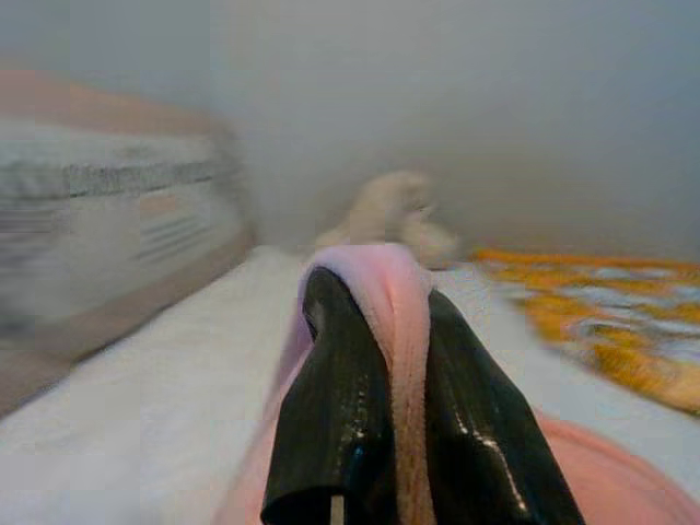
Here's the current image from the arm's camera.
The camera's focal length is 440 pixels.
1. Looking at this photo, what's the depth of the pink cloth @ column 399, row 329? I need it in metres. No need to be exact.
About 0.07 metres
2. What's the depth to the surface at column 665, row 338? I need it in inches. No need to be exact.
About 27 inches
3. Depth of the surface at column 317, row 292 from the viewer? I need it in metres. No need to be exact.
About 0.08 metres
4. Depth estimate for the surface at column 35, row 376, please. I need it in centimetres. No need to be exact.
About 62 centimetres
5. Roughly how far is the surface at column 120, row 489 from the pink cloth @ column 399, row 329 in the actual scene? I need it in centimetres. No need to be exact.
About 52 centimetres
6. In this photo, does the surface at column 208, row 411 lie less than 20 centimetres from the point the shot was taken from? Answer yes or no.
No
